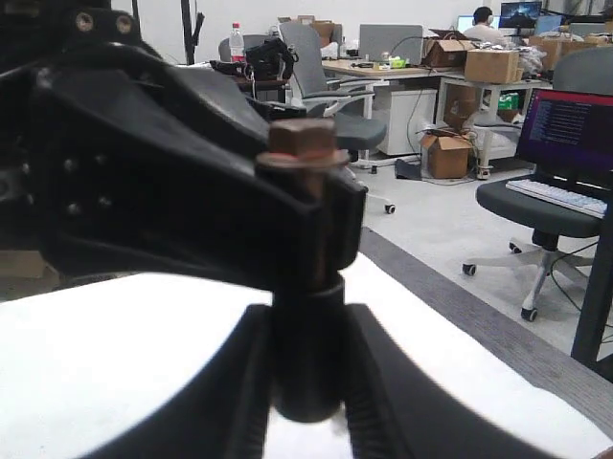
Guess how far the sleeve @ (306, 367) is from the lens. [centimeters] 10.6
Guess how far the spot at pixel (31, 51) is from the lens. [centimeters] 15.1
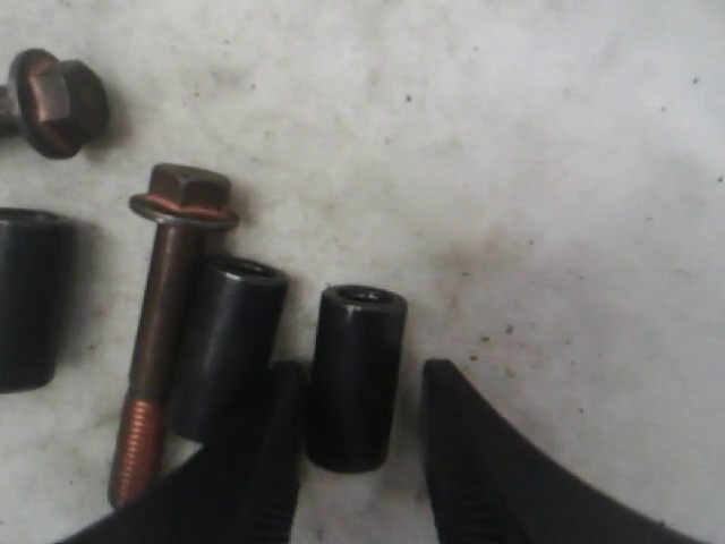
Guess how far the framed sleeve @ (355, 339) is from the lens. [centimeters] 10.5
Guess how far the spot at pixel (455, 244) is from the lens. [centimeters] 11.8
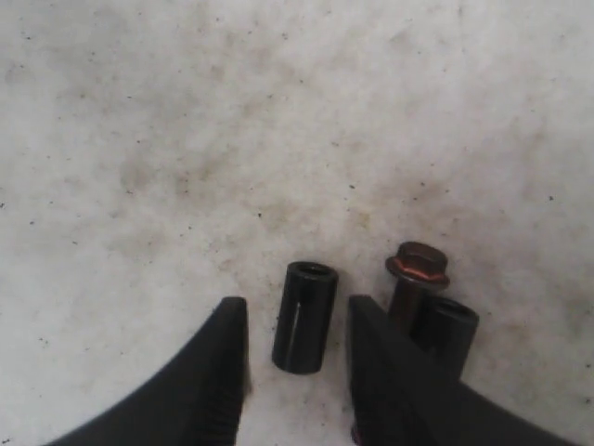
Guess how far the loose sleeve @ (305, 317) is from the lens. [centimeters] 14.7
Guess how far the spot at pixel (254, 186) is from the lens. [centimeters] 16.0
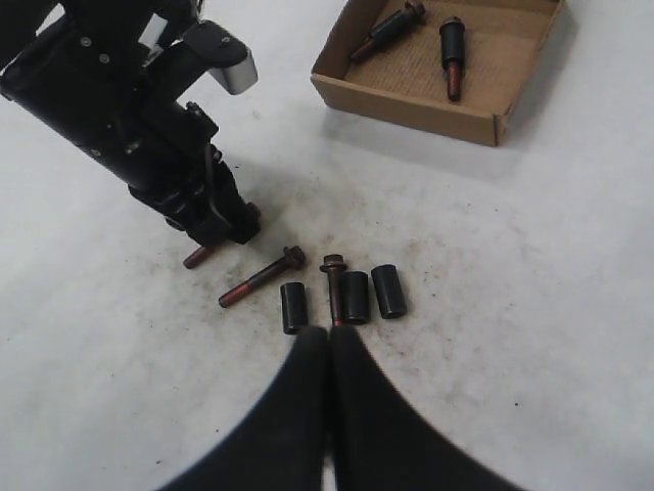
Guess how far the spot at pixel (52, 108) is from the lens. [centimeters] 25.5
Guess how far the spot at pixel (346, 268) is from the lens. [centimeters] 36.5
